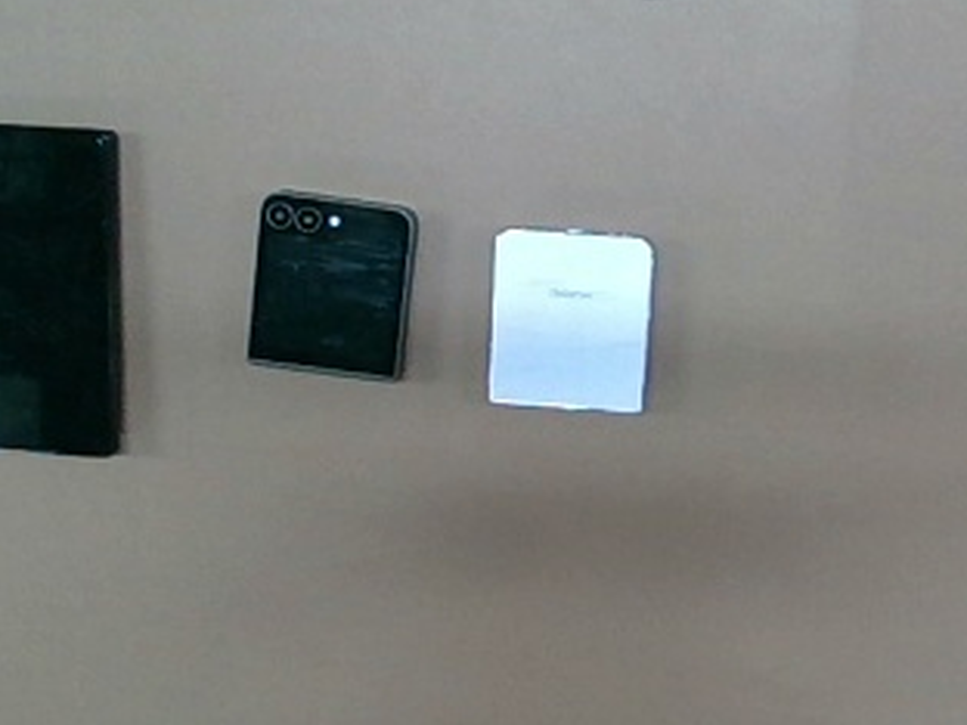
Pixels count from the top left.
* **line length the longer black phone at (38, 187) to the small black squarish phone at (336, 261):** 141 mm
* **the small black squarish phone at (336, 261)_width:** 72 mm
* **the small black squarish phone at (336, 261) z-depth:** 569 mm
